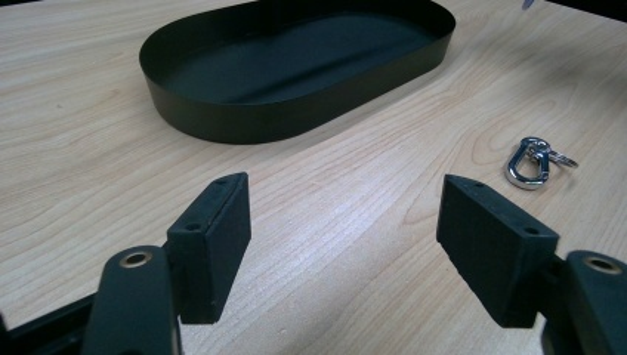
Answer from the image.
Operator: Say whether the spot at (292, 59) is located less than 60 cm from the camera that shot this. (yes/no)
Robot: Yes
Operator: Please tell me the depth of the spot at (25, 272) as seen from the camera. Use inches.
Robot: Approx. 5.7 in
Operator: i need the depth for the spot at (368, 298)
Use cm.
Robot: Approx. 14.4 cm
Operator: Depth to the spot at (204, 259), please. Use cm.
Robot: Approx. 6.8 cm
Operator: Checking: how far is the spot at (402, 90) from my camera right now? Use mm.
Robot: Approx. 267 mm
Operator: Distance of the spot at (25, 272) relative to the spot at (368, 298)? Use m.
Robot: Approx. 0.155 m
